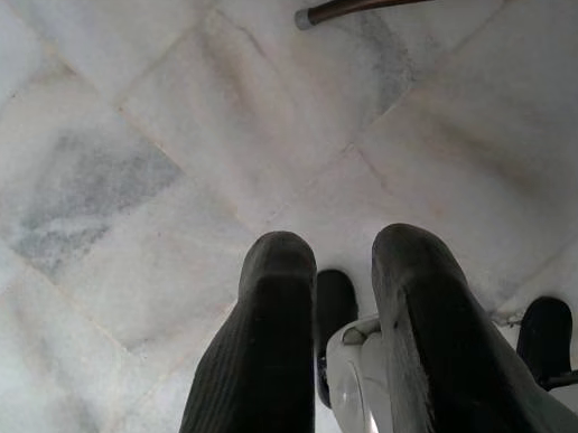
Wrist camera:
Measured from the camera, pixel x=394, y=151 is sixty-six centimetres away.
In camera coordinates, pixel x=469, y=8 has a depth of sixty-five centimetres.
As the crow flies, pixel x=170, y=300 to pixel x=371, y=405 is forty-four centimetres.
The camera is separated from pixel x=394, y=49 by sixty-six centimetres.
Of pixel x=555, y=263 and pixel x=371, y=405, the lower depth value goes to pixel x=371, y=405.
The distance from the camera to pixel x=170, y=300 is sixty-six centimetres.
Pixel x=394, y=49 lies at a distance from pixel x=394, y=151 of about fifteen centimetres.
